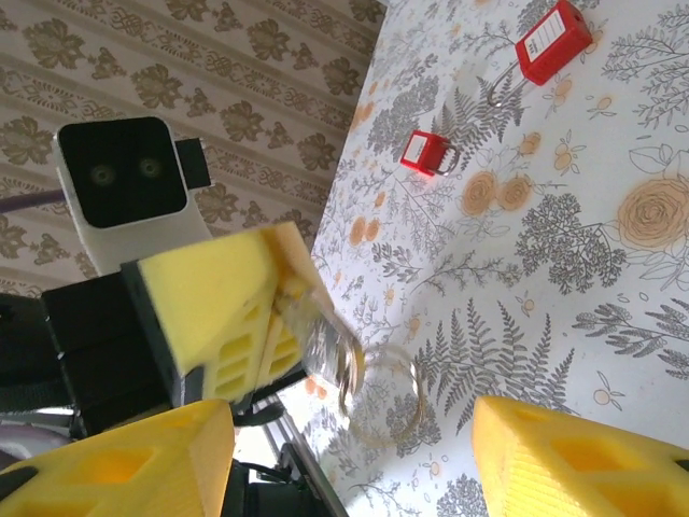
**Question:** The small red square padlock near (424, 153) is how far from the camera?
[a] 16 inches
[b] 36 inches
**Answer:** a

**Question:** Could a parallel gripper set to 2.3 inches close around the small red square padlock near (424, 153)?
[a] Yes
[b] No
**Answer:** a

